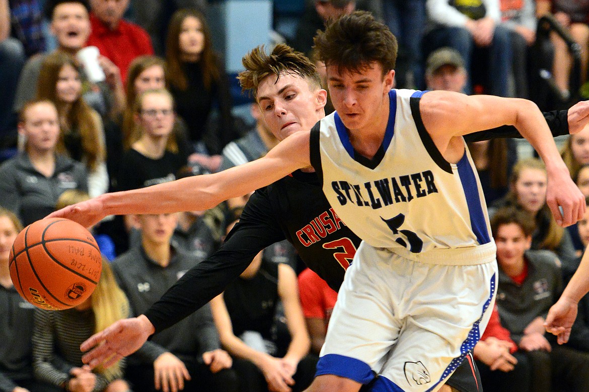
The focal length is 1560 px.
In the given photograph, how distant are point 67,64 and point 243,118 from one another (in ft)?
11.8

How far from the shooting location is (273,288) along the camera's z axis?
11.4 meters

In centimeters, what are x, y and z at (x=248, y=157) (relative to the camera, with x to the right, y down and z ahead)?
(-38, -32, 1282)

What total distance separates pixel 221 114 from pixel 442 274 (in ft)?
28.4

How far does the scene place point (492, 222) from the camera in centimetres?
1180

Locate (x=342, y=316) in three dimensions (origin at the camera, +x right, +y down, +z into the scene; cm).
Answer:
(21, 52, 674)

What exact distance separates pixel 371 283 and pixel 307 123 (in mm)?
1444

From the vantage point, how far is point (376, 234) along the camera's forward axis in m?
6.81

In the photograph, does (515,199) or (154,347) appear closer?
(154,347)

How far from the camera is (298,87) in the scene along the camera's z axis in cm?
796

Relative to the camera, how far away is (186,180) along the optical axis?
6590 millimetres

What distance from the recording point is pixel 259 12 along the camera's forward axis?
692 inches

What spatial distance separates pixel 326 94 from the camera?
852 cm

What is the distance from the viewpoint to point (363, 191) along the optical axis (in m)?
6.60

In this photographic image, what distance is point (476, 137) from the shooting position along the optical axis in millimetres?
6531

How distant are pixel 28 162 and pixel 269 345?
99.9 inches

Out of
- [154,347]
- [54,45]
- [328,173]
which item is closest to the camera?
[328,173]

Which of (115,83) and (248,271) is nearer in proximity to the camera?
(248,271)

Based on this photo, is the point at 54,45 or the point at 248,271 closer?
the point at 248,271

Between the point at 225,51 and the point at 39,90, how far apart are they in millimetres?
5072

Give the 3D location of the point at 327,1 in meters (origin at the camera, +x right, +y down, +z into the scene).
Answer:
(0.32, -1.91, 15.24)

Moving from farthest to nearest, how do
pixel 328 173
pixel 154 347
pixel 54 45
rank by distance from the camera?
pixel 54 45 → pixel 154 347 → pixel 328 173

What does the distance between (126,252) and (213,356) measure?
5.81ft
